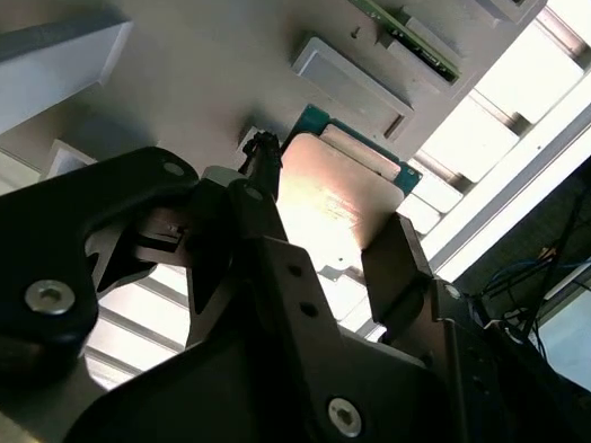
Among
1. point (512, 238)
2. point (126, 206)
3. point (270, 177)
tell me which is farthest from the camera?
point (512, 238)

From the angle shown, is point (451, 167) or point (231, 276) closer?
point (231, 276)

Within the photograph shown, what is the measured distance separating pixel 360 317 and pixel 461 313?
17.7cm

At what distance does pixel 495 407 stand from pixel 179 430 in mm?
57

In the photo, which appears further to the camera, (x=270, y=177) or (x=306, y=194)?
(x=306, y=194)

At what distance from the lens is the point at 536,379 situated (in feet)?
0.31

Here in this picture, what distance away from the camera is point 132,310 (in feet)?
0.94

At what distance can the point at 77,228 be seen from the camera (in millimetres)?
80

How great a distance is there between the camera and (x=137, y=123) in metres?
0.22

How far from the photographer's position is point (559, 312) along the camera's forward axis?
115.0cm

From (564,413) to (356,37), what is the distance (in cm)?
16.3

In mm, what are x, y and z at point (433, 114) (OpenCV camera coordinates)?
(66, -51, 211)

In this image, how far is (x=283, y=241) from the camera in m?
0.10

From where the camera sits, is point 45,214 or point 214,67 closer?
point 45,214

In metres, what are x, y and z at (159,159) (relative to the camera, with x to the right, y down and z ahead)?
(-0.033, -0.015, 0.110)

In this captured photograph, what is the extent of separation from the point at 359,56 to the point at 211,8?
0.221 ft

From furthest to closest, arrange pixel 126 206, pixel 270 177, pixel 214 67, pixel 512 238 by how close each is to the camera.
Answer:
pixel 512 238
pixel 214 67
pixel 270 177
pixel 126 206

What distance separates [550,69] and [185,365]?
21.4cm

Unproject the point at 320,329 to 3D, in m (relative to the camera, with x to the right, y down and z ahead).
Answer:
(0.004, 0.019, 0.078)

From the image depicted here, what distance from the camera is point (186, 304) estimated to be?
0.29 metres

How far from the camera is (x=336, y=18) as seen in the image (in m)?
0.19

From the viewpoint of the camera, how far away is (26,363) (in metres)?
0.06

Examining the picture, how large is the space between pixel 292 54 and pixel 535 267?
3.691 ft
